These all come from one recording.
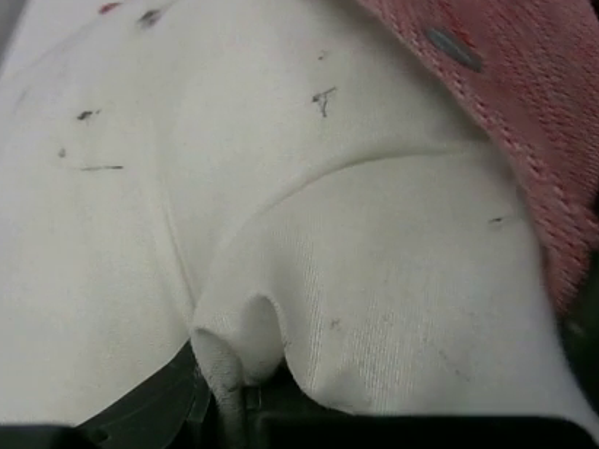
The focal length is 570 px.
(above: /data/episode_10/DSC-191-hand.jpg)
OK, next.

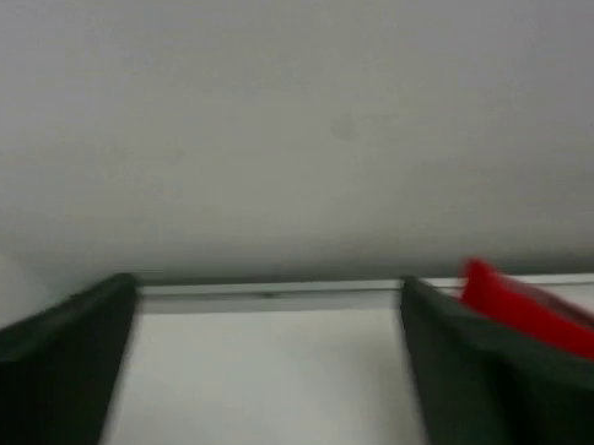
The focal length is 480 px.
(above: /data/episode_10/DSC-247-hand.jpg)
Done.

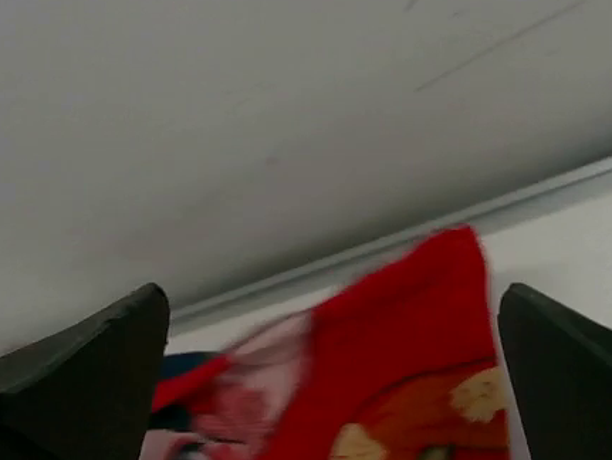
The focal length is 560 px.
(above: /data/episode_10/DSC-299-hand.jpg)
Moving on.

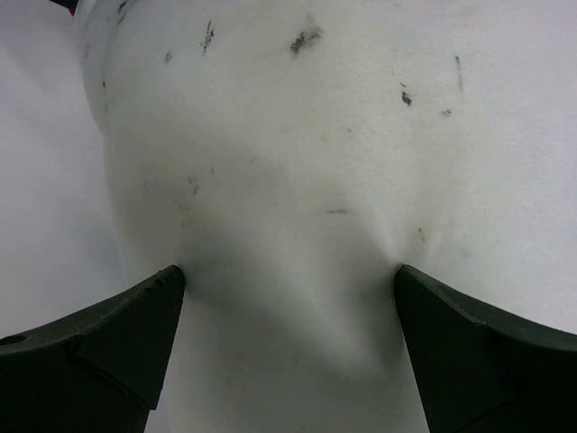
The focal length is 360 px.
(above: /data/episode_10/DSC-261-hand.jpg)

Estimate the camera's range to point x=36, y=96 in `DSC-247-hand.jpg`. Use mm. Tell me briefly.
Roughly 307 mm.

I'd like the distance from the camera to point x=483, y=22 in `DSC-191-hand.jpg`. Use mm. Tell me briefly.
Its depth is about 94 mm.

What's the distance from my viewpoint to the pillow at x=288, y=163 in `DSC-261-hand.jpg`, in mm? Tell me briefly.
I'd say 135 mm.

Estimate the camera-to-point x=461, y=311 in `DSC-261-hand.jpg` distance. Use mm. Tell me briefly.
Its depth is about 93 mm.

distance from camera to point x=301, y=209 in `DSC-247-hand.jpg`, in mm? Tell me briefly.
The camera is 428 mm from point x=301, y=209 in `DSC-247-hand.jpg`.

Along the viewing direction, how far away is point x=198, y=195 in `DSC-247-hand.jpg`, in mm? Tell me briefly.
Its depth is about 411 mm.

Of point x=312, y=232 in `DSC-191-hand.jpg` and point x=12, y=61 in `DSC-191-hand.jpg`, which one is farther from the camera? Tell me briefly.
Point x=12, y=61 in `DSC-191-hand.jpg` is the farther one.

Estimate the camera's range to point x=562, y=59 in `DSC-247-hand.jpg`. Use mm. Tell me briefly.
284 mm.

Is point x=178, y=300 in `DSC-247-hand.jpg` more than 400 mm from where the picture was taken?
Yes

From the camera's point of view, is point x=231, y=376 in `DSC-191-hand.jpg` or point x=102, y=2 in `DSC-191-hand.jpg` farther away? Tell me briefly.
Point x=102, y=2 in `DSC-191-hand.jpg`, it's more distant.

